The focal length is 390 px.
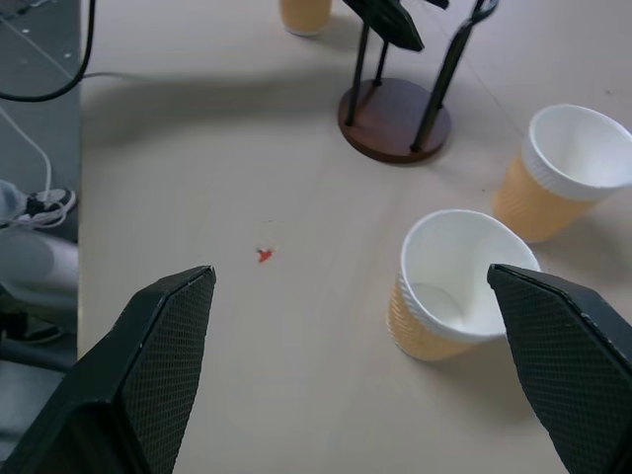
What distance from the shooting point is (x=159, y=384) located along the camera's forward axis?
6.8 centimetres

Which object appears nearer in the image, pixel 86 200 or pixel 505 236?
pixel 505 236

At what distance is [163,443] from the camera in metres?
0.068

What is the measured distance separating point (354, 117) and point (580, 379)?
315mm

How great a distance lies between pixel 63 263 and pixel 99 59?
214 millimetres

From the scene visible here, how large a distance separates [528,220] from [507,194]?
26mm

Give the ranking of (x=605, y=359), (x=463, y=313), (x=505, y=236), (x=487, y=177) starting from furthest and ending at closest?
(x=487, y=177) > (x=463, y=313) > (x=505, y=236) > (x=605, y=359)

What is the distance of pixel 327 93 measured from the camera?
384 mm

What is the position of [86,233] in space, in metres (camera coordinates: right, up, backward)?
(-0.171, 0.003, -0.295)

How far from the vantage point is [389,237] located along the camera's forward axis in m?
0.307

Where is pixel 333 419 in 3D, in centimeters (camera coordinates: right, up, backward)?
(1.4, -11.3, -24.2)

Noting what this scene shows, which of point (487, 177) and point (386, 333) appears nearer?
point (386, 333)

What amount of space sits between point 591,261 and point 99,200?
1.301 feet

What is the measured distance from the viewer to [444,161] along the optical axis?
1.145 ft

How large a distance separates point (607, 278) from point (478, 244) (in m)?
0.149

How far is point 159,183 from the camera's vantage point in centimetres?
32.1

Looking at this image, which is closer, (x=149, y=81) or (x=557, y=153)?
(x=557, y=153)

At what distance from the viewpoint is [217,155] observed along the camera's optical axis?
0.338 m

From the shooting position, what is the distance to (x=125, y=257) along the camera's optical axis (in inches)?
11.29

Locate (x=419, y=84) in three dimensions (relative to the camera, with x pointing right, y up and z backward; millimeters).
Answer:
(110, 155, -395)

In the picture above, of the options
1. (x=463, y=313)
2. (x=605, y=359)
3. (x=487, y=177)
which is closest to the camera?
(x=605, y=359)

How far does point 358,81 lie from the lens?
0.332m

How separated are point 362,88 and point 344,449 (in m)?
0.314
